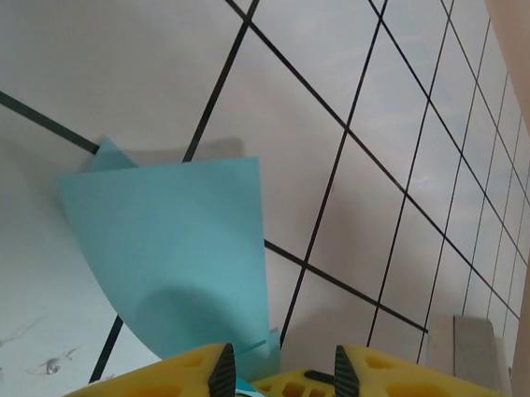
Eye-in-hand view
[INFO] gap fingertips the paper at (170, 233): 9 cm
